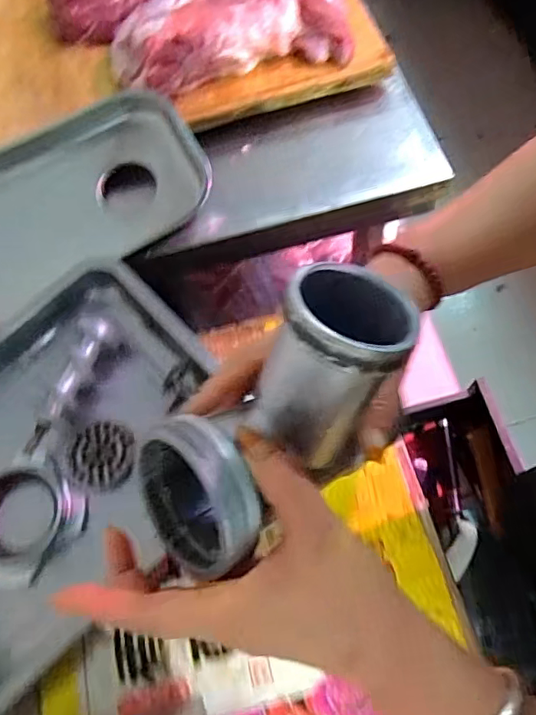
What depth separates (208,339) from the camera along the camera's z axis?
578 mm

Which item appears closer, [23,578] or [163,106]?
[23,578]

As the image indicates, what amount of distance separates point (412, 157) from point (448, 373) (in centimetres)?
34.8

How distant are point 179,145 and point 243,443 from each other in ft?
1.577

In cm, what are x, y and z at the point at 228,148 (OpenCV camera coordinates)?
(-4.9, -26.5, 67.2)

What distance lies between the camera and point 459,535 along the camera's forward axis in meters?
0.806

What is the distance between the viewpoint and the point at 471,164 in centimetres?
163.2

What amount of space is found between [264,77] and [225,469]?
0.571m

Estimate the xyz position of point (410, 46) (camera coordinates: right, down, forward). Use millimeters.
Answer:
(412, -899, 1513)

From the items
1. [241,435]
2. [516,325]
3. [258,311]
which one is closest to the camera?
[241,435]

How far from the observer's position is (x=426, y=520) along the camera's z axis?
0.513 meters

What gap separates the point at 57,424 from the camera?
547mm

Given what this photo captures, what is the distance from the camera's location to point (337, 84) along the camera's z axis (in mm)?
667

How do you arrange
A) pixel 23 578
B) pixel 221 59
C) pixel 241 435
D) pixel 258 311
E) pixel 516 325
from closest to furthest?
pixel 241 435 < pixel 23 578 < pixel 221 59 < pixel 516 325 < pixel 258 311

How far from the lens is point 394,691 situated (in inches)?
9.98

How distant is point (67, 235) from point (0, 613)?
42.8cm

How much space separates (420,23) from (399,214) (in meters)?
1.103

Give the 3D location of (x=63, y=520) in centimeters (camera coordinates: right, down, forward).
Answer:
(-19.7, 15.4, 54.5)

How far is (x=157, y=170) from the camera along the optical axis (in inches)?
25.99

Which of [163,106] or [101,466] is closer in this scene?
[101,466]

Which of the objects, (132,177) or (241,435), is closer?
(241,435)

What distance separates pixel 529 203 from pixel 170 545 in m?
0.310

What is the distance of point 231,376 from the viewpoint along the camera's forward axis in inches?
12.38
